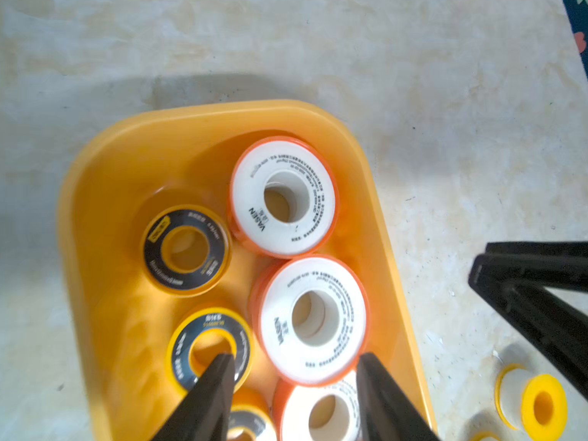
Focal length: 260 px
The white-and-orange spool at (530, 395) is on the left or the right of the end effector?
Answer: Right.
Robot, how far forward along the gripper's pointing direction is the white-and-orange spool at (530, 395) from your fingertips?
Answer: Around 0.080 metres.
